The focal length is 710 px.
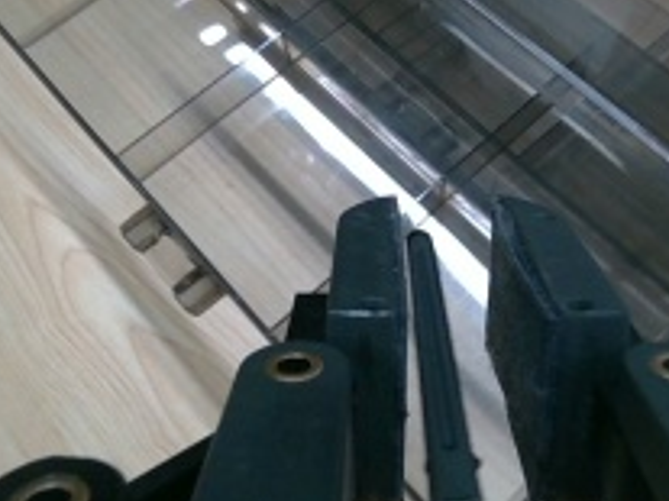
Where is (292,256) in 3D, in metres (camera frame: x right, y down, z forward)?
(-0.016, 0.002, 0.281)

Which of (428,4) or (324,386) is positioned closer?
(324,386)

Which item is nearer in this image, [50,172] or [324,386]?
[324,386]

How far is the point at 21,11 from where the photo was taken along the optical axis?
0.766 ft

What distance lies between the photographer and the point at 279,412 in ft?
0.21

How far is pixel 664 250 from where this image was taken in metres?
0.19

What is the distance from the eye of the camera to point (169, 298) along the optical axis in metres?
0.28

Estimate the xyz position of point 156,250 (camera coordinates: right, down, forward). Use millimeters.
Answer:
(-49, 0, 201)

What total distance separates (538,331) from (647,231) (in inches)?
5.13

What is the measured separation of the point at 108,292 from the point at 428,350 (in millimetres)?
143

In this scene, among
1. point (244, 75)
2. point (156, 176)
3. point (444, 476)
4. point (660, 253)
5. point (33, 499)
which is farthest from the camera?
point (244, 75)

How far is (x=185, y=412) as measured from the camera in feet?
0.84

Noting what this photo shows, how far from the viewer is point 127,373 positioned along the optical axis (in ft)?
0.87

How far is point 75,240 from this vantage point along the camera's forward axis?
0.941 feet

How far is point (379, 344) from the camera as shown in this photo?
7.8 cm

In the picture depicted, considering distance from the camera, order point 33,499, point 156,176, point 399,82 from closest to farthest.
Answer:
1. point 33,499
2. point 399,82
3. point 156,176

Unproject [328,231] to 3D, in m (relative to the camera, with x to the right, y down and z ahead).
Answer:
(-0.002, -0.008, 0.285)

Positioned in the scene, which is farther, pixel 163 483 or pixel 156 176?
pixel 156 176

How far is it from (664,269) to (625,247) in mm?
13

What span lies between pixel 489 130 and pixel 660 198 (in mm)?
61

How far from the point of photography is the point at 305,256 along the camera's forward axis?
0.921 feet

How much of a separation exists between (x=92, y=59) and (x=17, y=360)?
140 millimetres
